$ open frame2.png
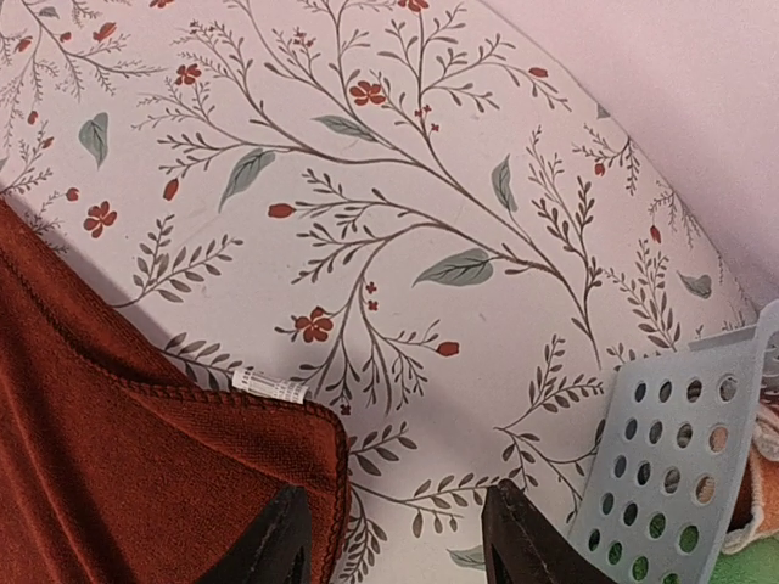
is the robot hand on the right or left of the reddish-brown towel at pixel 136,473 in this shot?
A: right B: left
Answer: A: right
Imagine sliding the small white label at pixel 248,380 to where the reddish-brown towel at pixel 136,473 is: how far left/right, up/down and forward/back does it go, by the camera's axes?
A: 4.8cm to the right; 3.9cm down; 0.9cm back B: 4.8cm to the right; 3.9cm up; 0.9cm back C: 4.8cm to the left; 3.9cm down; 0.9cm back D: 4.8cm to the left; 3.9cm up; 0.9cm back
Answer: C: 4.8cm to the left; 3.9cm down; 0.9cm back
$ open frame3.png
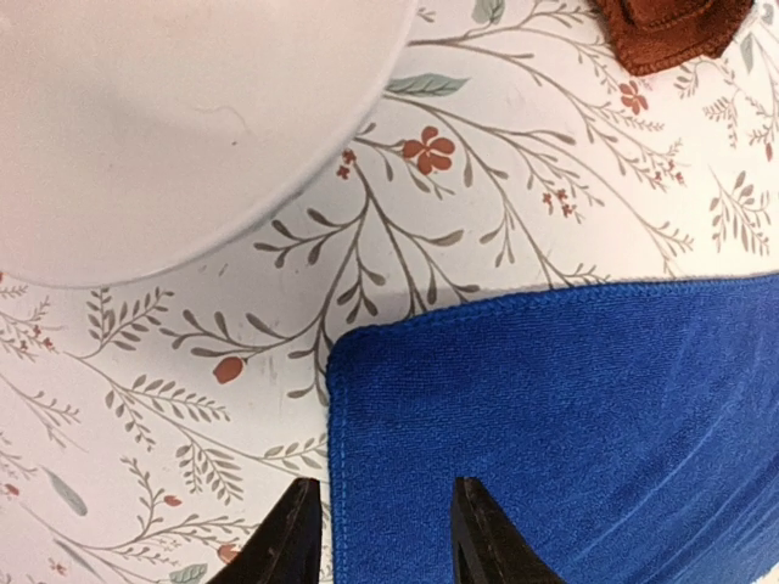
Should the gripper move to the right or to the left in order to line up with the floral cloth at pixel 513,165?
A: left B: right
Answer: B: right
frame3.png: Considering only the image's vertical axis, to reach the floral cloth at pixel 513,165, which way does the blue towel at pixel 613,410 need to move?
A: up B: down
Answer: A: up
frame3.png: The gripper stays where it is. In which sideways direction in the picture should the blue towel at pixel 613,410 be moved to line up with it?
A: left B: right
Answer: A: left
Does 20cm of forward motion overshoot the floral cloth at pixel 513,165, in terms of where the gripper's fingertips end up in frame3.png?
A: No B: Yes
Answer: B: Yes
